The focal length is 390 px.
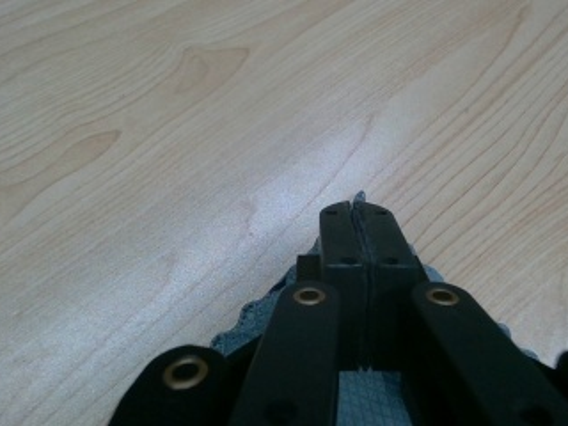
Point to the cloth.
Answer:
[242, 331]

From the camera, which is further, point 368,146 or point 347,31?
point 347,31

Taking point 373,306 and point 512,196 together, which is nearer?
point 373,306

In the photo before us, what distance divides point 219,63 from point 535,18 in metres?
0.16

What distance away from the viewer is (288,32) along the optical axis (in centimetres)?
18.1

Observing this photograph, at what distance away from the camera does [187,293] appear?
0.13m

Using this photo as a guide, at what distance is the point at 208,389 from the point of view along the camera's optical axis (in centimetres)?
5.7

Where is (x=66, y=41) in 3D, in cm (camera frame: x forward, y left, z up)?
(17.7, 9.5, 7.6)

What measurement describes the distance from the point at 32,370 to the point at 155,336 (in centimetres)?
3.7

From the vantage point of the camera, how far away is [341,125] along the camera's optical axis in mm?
160

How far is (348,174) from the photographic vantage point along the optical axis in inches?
5.92

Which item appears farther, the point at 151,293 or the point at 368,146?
the point at 368,146

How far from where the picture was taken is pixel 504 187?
14.8 cm

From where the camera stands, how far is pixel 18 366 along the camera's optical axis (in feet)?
0.41

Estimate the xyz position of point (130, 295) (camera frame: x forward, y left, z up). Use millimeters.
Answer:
(132, 51, -27)

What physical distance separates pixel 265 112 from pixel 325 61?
0.04 metres

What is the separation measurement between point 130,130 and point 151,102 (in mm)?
16

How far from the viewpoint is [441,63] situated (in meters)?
0.17
